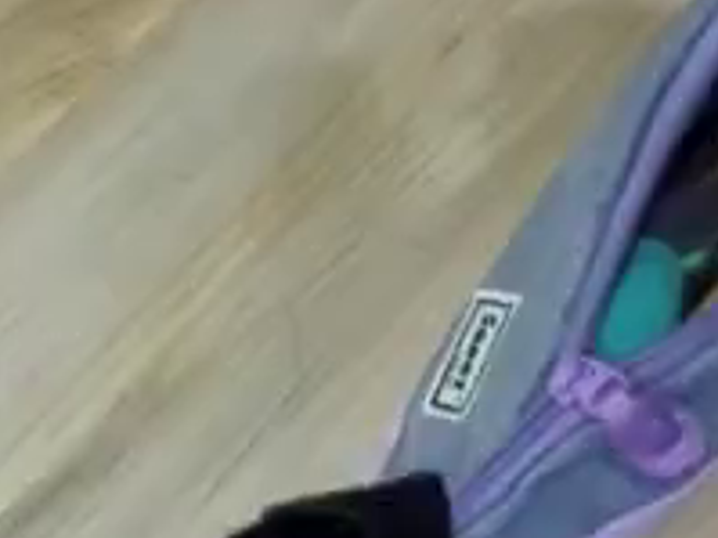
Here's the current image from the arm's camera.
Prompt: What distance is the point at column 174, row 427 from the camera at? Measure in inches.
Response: I'd say 17in.

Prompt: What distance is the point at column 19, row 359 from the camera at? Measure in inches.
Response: I'd say 18in.

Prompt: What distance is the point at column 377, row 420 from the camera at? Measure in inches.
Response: I'd say 17in.

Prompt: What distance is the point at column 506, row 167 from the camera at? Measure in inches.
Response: I'd say 17in.

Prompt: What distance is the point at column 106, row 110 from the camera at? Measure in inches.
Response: I'd say 19in.

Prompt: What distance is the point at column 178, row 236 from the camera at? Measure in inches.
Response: I'd say 18in.

